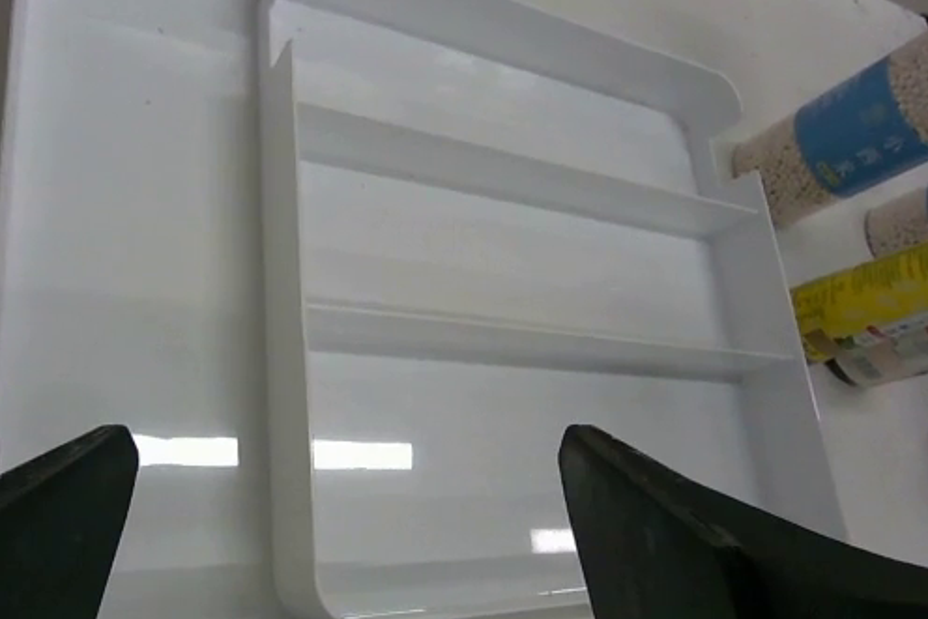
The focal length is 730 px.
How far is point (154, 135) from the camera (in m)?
0.273
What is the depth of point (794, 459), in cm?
35.4
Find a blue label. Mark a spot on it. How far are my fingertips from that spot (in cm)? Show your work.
Where the fingertips would meet: at (344, 443), depth: about 14.9 cm
Blue label: at (857, 141), depth: about 37.9 cm
Forward = object depth - fingertip depth = 37.9 - 14.9 = 23.0 cm
Right of the fingertips: about 26.2 cm
Down from the fingertips: about -13.3 cm
Total distance = sqrt(forward^2 + right^2 + down^2) = sqrt(23.0^2 + 26.2^2 + (-13.3)^2) = 37.3 cm
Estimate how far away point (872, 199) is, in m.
0.505
